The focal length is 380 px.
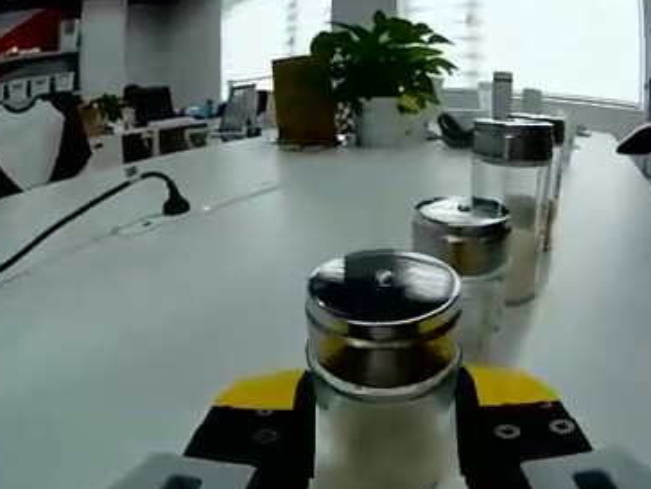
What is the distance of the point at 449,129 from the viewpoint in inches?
35.07

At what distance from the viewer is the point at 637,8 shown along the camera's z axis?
1311 millimetres

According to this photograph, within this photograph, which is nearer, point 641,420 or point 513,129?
point 641,420

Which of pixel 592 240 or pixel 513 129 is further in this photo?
pixel 592 240

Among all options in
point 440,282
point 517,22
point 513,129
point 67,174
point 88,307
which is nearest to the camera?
point 440,282

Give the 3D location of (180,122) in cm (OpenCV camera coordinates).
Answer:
(-118.0, -91.9, 271.9)

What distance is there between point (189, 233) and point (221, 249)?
72mm

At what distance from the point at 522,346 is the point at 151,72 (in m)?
5.720

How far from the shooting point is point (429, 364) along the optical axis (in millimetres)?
91

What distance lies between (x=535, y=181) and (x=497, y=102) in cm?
98.4

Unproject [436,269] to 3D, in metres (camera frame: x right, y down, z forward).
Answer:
(0.031, 0.007, 0.104)

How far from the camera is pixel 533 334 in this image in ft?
0.654

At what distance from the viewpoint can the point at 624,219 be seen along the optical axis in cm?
35.6

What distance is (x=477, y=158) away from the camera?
0.714ft

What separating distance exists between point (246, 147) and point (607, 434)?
1.059m

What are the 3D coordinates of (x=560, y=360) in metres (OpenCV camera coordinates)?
(0.126, 0.069, 0.172)

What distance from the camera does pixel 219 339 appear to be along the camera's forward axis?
22.4 cm

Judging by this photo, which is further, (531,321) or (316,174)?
(316,174)

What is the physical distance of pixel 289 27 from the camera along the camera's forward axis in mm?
3143

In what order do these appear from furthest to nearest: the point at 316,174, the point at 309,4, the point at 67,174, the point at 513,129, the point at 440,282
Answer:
the point at 309,4 > the point at 67,174 > the point at 316,174 > the point at 513,129 > the point at 440,282

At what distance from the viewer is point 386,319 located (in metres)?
0.085

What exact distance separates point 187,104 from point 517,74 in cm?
412.9

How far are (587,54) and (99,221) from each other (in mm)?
2492
